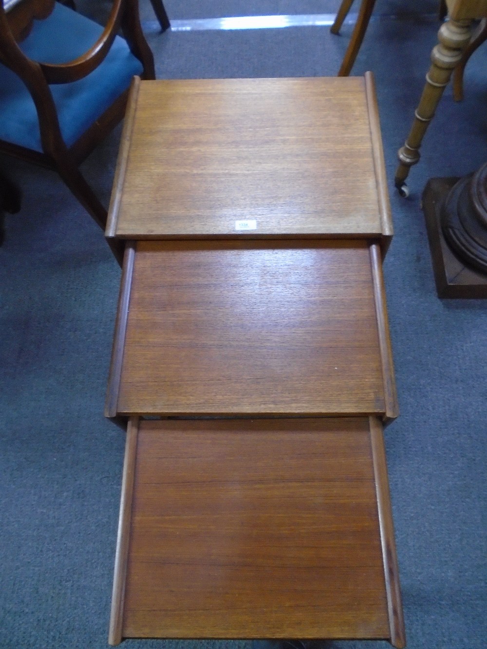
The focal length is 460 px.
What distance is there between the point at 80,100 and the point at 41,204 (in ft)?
1.64

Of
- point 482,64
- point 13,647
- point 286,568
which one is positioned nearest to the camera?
point 286,568

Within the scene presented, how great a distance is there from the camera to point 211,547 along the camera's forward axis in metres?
0.80

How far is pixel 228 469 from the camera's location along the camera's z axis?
85 cm

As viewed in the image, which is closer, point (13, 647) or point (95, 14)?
point (13, 647)

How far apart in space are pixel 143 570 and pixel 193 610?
0.35 ft

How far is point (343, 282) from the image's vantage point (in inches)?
37.3

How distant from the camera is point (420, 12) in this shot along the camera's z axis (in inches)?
72.2

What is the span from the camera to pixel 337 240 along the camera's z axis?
38.6 inches

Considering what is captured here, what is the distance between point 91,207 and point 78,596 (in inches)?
40.3

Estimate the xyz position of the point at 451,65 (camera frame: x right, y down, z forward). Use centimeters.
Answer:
(49, -62, 108)

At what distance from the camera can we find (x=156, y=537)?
0.81 metres

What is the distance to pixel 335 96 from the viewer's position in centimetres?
110

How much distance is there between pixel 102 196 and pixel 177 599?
49.0 inches

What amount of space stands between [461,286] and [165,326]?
2.79 feet

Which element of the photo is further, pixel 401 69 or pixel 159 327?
pixel 401 69

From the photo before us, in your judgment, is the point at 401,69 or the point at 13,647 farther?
the point at 401,69

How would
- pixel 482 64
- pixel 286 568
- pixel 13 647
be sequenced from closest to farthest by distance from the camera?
pixel 286 568
pixel 13 647
pixel 482 64

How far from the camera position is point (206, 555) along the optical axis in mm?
798

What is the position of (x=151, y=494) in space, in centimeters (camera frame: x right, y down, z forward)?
(-17, 31, 84)

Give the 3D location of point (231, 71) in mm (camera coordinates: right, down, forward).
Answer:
(-48, -971, 1750)

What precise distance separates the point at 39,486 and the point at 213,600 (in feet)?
2.15

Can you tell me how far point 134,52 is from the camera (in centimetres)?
126
